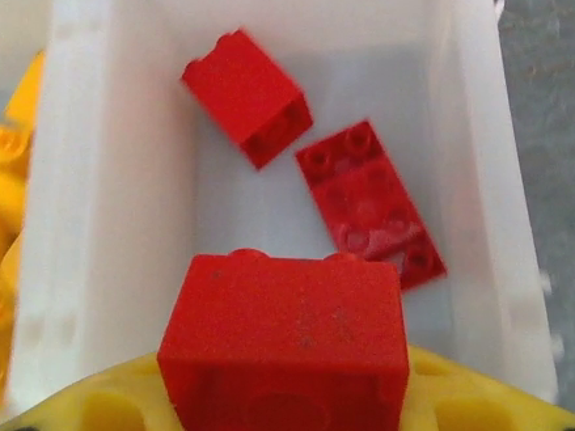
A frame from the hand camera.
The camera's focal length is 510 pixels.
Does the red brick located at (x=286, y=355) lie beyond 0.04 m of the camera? Yes.
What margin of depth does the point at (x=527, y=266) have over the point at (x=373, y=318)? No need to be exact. Looks like 0.05 m.
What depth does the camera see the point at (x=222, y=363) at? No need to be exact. The point at (x=222, y=363) sits about 0.06 m away.
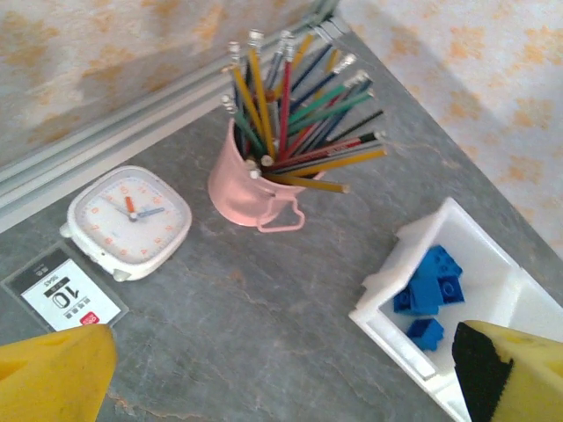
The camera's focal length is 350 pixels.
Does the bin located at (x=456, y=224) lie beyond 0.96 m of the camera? No.
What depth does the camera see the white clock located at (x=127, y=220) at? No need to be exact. The white clock located at (x=127, y=220) sits about 0.31 m away.
